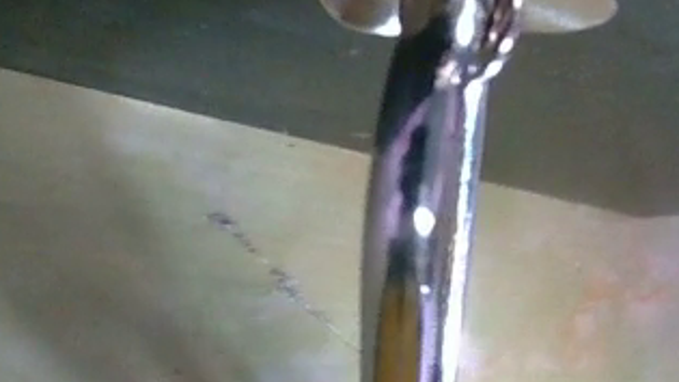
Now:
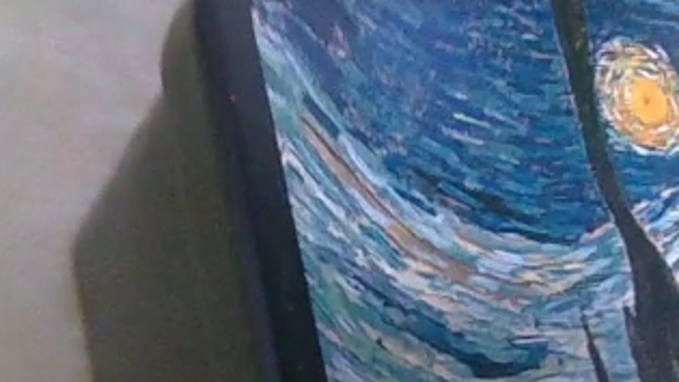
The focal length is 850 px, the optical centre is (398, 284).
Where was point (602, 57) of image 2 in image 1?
out of view
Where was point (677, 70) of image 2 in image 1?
out of view
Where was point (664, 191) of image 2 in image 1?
out of view
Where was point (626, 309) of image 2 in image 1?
out of view
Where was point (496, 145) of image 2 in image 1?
out of view
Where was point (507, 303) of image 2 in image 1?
out of view
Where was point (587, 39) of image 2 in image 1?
out of view
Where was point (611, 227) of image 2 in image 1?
out of view
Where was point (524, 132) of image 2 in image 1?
out of view
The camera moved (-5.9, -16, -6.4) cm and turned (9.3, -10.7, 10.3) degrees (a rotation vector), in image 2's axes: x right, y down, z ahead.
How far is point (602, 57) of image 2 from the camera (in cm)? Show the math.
In image 1: out of view, so can't triangulate
Estimated depth ≈ 11.0 cm
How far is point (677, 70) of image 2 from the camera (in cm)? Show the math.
In image 1: out of view, so can't triangulate
Estimated depth ≈ 11.7 cm
